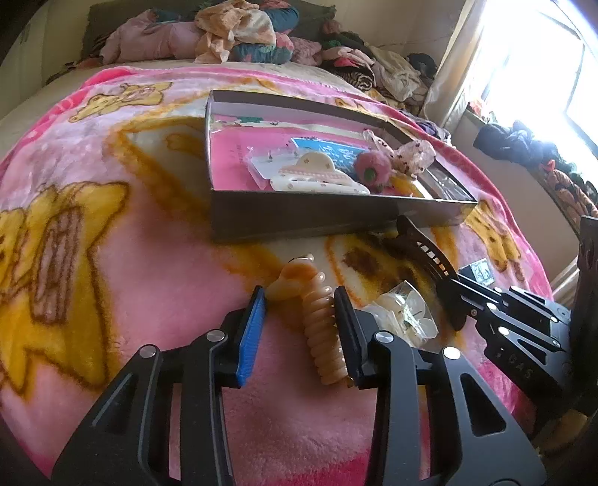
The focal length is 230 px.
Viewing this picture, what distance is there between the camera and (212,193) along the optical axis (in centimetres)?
10.6

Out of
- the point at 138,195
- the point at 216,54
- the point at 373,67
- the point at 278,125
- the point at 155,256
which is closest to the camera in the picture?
the point at 155,256

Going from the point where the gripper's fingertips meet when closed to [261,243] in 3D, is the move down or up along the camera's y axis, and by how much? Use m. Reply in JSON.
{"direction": "up", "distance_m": 0.032}

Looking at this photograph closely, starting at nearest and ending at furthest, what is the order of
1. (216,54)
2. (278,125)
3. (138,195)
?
(138,195) → (278,125) → (216,54)

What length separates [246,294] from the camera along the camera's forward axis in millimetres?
120

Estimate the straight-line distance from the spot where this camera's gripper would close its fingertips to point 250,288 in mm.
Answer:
28

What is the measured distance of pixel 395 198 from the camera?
0.154m

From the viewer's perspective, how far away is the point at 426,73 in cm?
141.0

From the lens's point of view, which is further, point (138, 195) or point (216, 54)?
point (216, 54)

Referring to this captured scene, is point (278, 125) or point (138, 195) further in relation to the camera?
point (278, 125)

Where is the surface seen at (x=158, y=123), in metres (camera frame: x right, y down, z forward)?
(-0.173, -0.142, 0.219)

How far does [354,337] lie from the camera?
8.0 centimetres

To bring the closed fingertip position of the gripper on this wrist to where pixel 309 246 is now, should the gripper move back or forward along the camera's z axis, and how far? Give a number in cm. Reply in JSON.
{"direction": "forward", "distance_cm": 2.2}

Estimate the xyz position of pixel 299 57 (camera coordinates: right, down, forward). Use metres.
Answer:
(0.007, -1.223, 1.206)

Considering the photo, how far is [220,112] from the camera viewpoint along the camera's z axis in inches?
10.28

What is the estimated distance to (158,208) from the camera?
0.454ft

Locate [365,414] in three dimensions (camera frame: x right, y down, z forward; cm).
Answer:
(3.5, 9.3, 9.2)

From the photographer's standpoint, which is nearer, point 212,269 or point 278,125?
point 212,269

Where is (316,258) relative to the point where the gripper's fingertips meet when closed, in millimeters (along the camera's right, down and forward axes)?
(12, -22, 17)

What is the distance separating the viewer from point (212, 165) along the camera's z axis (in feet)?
0.609

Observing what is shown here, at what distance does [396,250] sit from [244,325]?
13.7 centimetres

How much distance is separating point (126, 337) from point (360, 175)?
22.5 centimetres

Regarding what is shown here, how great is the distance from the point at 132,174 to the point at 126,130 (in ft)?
0.361

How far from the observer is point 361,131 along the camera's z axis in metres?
0.351

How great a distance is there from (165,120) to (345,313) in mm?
294

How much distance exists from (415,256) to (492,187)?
0.459 meters

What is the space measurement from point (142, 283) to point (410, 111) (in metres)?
1.967
